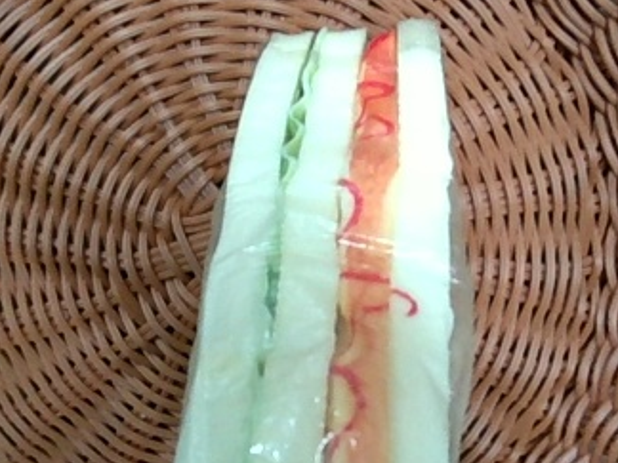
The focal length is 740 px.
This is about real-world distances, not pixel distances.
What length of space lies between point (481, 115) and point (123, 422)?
14.5cm

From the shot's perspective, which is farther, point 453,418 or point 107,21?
point 107,21

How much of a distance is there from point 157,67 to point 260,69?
4.7 cm

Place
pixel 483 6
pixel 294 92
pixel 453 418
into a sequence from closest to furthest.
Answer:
pixel 453 418
pixel 294 92
pixel 483 6

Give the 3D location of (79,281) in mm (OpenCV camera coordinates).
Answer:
(-70, 15, 230)

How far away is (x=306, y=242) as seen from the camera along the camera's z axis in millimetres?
152

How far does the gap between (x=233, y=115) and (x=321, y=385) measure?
0.361 ft

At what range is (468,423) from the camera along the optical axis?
0.225 metres

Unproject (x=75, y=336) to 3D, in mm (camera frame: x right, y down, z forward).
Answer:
(-72, 33, 232)

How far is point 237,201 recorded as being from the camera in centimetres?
16.4

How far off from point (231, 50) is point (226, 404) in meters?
0.122

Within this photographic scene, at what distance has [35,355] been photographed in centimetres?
23.4

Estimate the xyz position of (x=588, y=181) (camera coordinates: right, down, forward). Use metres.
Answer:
(0.084, -0.015, 0.219)

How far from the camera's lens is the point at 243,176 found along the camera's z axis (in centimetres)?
16.8

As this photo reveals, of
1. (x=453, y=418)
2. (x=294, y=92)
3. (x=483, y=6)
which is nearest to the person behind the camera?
(x=453, y=418)

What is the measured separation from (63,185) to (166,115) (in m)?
0.038

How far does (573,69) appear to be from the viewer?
0.216 meters

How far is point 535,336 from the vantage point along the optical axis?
222 millimetres

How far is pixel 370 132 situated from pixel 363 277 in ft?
0.129

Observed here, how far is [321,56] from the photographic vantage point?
188 millimetres

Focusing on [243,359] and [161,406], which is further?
[161,406]

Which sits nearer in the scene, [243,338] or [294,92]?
[243,338]

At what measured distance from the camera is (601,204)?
219 mm
